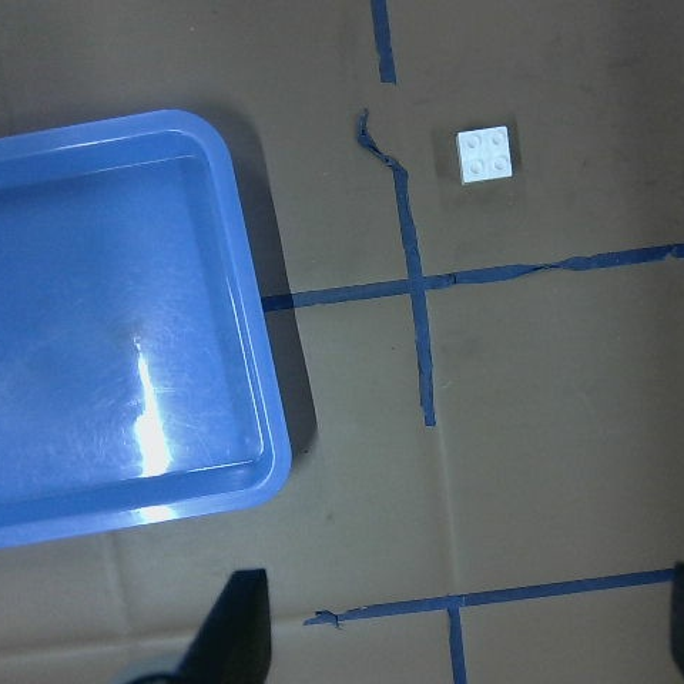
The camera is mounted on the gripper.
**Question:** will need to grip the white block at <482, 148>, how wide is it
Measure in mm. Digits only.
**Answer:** 32

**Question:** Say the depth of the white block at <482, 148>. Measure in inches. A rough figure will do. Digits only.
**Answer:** 17

